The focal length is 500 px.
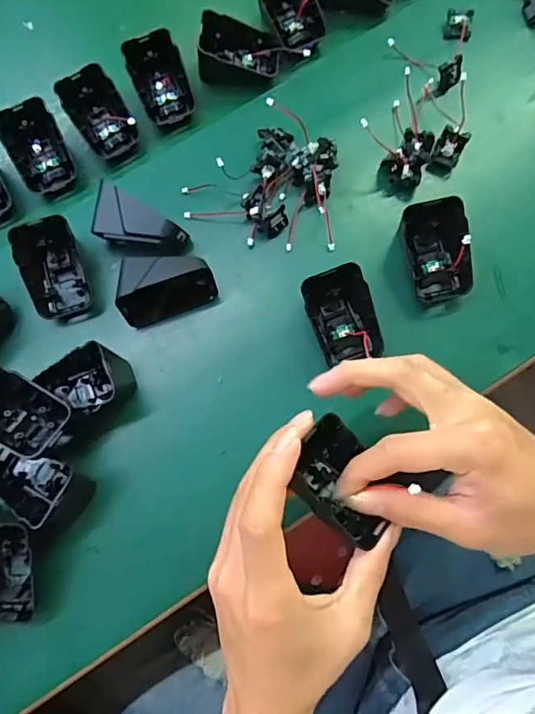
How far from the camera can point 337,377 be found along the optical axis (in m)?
0.289

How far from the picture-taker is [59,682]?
1.085 ft

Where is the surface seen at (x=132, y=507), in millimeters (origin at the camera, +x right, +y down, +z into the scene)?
(-95, 105, 352)

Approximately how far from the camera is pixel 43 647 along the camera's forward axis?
13.01 inches

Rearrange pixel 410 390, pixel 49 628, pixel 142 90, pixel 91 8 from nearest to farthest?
1. pixel 410 390
2. pixel 49 628
3. pixel 142 90
4. pixel 91 8

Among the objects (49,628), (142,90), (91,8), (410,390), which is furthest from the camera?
(91,8)

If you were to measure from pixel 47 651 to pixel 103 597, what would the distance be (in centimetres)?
4.7

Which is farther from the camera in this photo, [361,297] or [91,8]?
[91,8]

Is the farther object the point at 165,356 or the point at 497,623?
the point at 497,623

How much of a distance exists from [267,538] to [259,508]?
0.013 m

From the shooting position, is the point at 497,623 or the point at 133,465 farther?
the point at 497,623

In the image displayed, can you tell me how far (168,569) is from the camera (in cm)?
34.2

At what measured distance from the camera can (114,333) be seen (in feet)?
1.236

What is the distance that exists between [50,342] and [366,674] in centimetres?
36.4

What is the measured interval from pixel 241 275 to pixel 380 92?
0.199 meters

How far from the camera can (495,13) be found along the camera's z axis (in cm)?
42.4

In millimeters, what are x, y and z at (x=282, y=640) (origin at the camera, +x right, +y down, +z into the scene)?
(7, 133, 240)

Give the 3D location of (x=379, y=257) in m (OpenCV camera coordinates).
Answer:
(0.086, -0.077, 0.388)

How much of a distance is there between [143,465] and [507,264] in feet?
1.012

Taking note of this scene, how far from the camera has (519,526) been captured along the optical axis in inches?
10.25

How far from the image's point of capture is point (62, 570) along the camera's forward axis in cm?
34.1

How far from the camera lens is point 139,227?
13.97 inches

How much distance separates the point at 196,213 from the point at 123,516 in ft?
0.762
